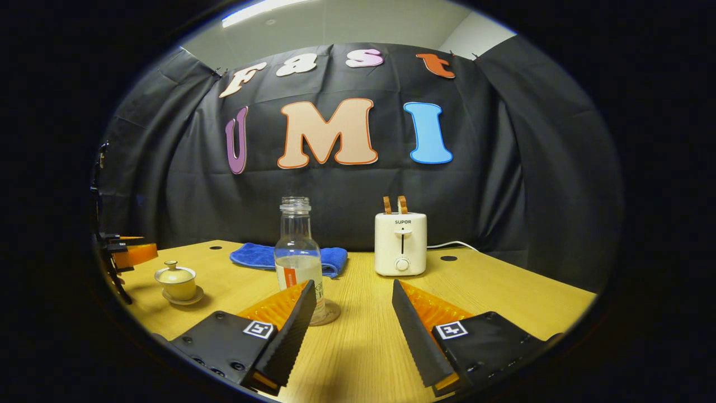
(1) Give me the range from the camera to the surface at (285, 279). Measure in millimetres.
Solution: Maybe 184 millimetres.
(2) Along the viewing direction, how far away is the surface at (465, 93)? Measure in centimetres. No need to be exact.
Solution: Roughly 54 centimetres from the viewpoint.
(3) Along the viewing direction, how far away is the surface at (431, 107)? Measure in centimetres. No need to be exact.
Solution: It's 57 centimetres away.
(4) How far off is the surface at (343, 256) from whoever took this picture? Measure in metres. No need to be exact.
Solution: The camera is 0.50 metres from the surface at (343, 256).
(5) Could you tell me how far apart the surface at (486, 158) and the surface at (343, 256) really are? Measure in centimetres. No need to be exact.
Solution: 67 centimetres or so.
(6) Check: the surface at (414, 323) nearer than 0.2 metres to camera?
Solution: Yes
